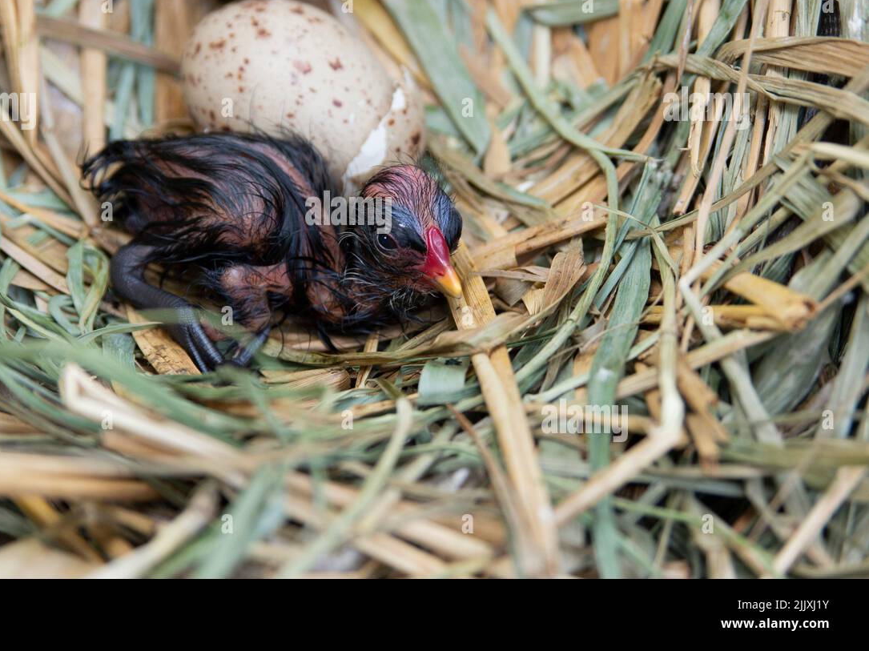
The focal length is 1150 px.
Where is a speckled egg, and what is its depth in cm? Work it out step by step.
Position in the image: (300, 85)
Edges: (191, 37), (424, 139)
Apparent size = sqrt((424 - 191)^2 + (139 - 37)^2) = 254 px
True size: about 4.1 cm
Depth = focal length * true size / apparent size = 1150 * 4.1 / 254 = 18.6 cm
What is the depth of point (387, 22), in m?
0.214
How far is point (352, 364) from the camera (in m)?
0.171
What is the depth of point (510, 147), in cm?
20.1
